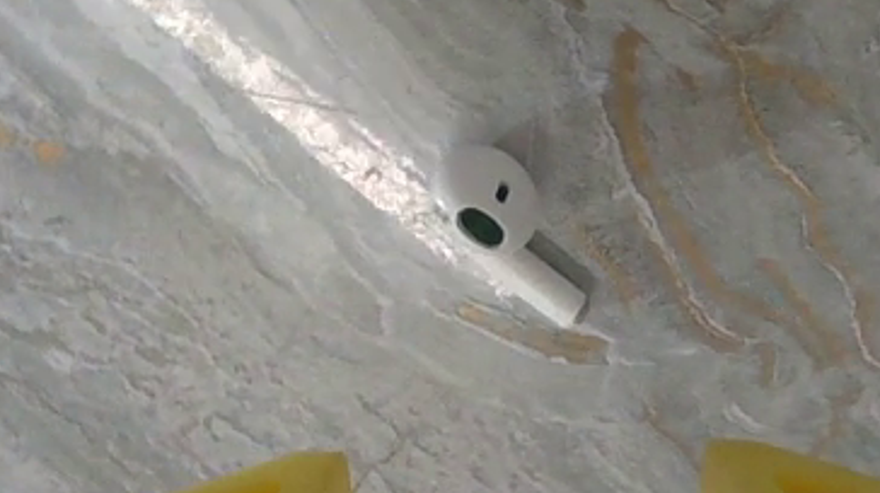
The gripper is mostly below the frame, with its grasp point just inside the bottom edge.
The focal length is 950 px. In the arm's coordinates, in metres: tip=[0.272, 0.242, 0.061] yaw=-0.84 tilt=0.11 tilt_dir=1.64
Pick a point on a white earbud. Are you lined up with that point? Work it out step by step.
White earbud: at (489, 194)
Spot straight below the gripper: (550, 259)
Error right in the image ≈ -0.008 m
Error up in the image ≈ 0.015 m
Image right, in the arm's axes = (cos(yaw), sin(yaw)) = (cos(-0.84), sin(-0.84)) = (0.667, -0.745)
Image up, in the arm's axes = (-sin(yaw), cos(yaw)) = (0.745, 0.667)
Move = error right × image right + error up × image up = -0.008 × (0.667, -0.745) + 0.015 × (0.745, 0.667) = (0.006, 0.016) m
Target = tip + move = (0.272, 0.242) + (0.006, 0.016) = (0.278, 0.258) m
Length of the move = √(0.006² + 0.016²) = 0.017 m
Lined up (within 0.02 m)? 0.017 < 0.02, so yes
